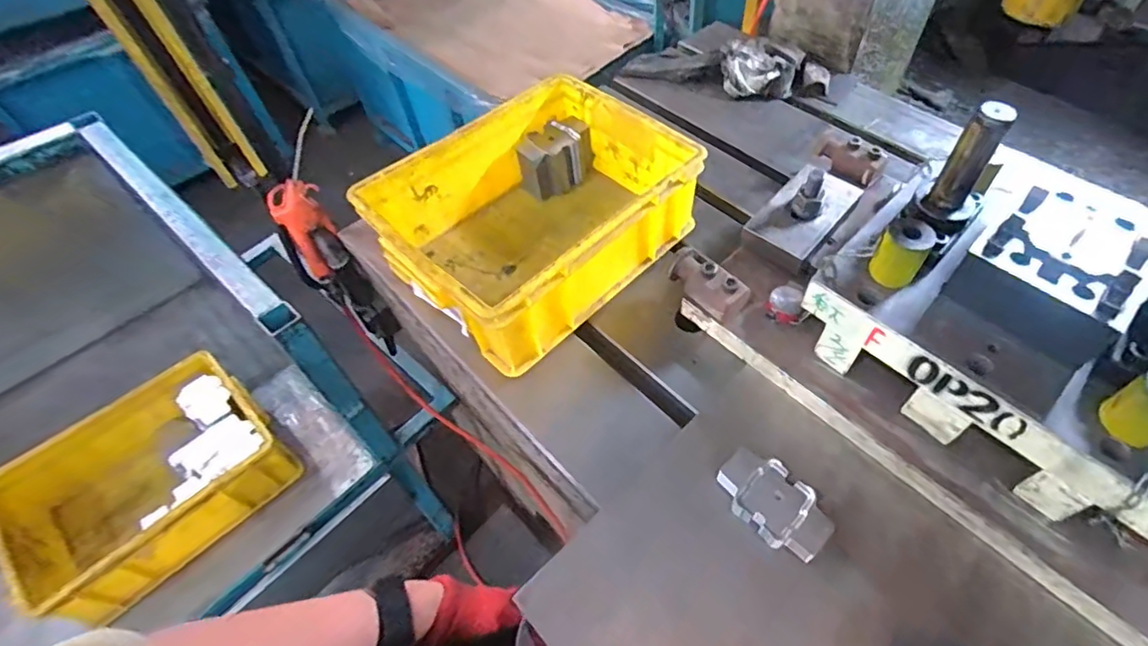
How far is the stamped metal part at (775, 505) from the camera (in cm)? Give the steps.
Edges: (727, 460), (823, 547)
True size ≈ 11.7 cm
Size in pixels = √((823 - 727)² + (547 - 460)²) = 130 px
Focal length ≈ 560 px
Distance from the camera = focal length × true size / size in pixels = 560 × 11.7 / 130 = 50.4 cm
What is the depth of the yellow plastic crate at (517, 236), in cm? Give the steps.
Edges: (419, 296), (640, 109)
True size ≈ 35.4 cm
Size in pixels = √((640 - 419)² + (296 - 109)²) = 289 px
Distance from the camera = focal length × true size / size in pixels = 560 × 35.4 / 289 = 68.6 cm
